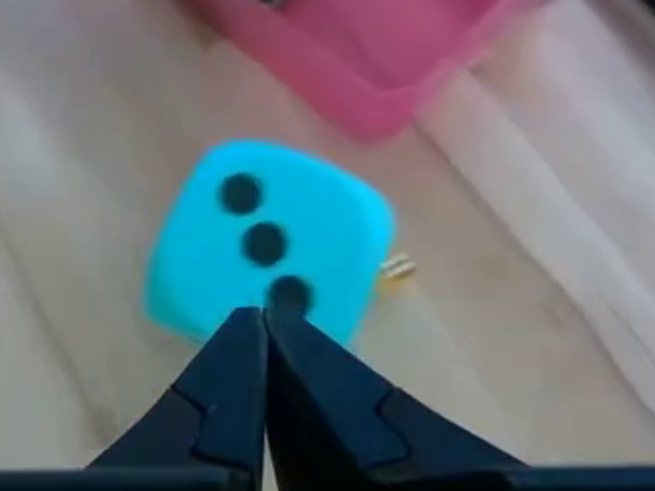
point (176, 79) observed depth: 34 centimetres
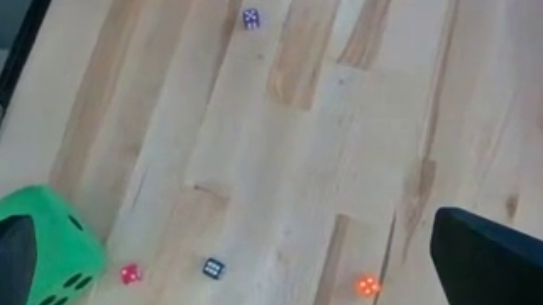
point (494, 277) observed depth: 10 centimetres
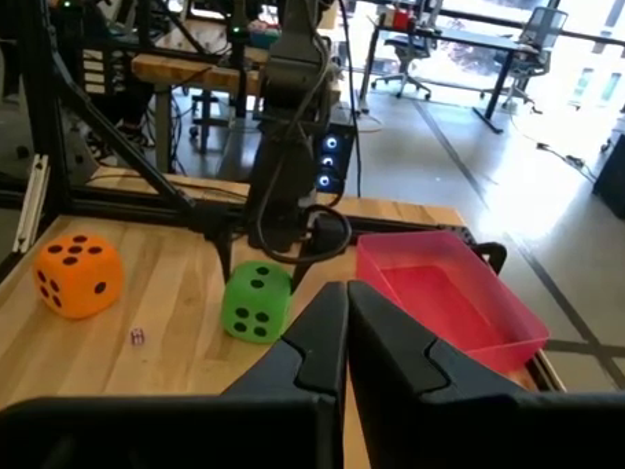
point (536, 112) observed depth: 493 centimetres
